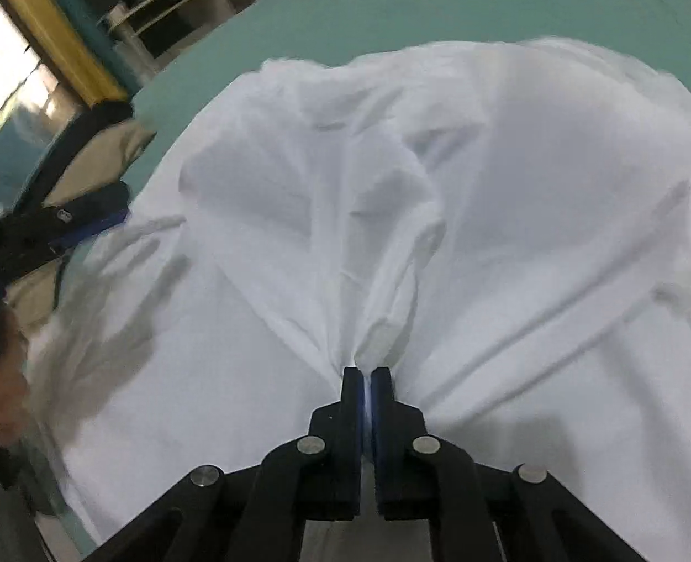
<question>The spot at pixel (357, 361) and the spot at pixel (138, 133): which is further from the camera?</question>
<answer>The spot at pixel (138, 133)</answer>
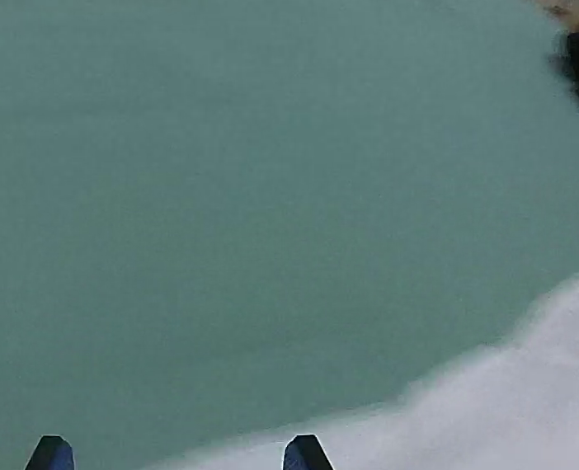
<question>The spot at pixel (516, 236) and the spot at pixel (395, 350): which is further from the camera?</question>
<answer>The spot at pixel (516, 236)</answer>
